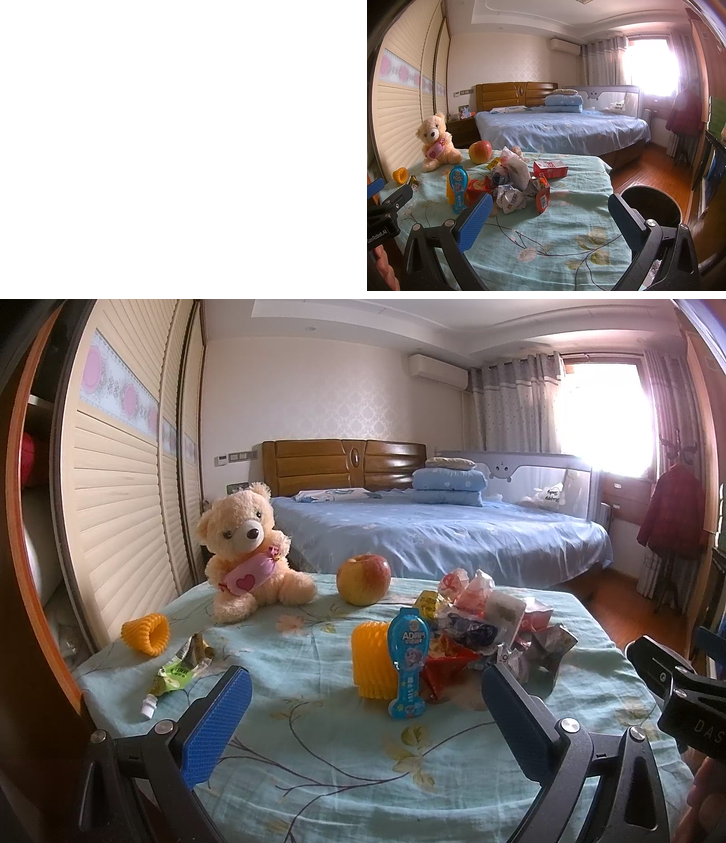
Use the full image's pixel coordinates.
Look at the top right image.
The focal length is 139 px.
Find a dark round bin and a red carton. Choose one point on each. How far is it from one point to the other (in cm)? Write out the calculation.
Dark round bin: pixel (652, 210), depth ~ 30.2 cm
Red carton: pixel (551, 168), depth ~ 33.4 cm
Offset in the image plane ~ 32.8 cm
Depth offset = 33.4 - 30.2 = 3.2 cm
Total distance = sqrt(offset in the image plane**2 + depth offset**2) = sqrt(32.8**2 + 3.2**2) = 33.0 cm
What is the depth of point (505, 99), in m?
2.160
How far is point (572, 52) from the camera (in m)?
2.433
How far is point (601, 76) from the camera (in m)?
2.344
